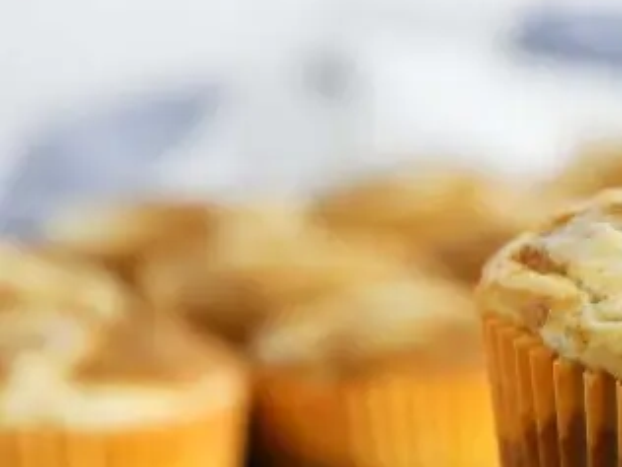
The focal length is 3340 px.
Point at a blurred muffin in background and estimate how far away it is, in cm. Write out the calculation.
Location: (260, 272)
Edge pixels: (140, 290), (406, 249)
Size in pixels = sqrt((406 - 140)**2 + (290 - 249)**2) = 269 px
Actual size ~ 5.8 cm
Depth = focal length * actual size / size in pixels = 3340 * 5.8 / 269 = 72.0 cm
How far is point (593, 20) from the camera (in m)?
1.010
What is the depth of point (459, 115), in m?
0.954
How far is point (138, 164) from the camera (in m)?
0.944
